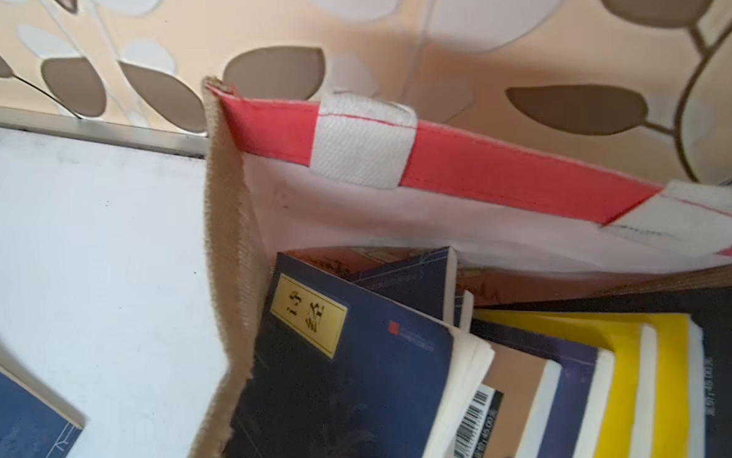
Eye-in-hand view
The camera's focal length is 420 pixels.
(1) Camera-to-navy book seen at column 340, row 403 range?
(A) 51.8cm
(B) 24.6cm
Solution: B
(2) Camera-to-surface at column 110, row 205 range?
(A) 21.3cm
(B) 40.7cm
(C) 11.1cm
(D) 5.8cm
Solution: B
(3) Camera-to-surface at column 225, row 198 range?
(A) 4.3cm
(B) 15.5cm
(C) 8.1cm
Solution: B
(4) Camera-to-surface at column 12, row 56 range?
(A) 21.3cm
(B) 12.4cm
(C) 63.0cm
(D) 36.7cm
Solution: D
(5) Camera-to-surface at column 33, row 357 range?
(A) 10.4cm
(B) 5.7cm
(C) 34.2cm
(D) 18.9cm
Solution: C
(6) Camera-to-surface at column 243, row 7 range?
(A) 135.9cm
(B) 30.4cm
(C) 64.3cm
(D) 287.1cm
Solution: B
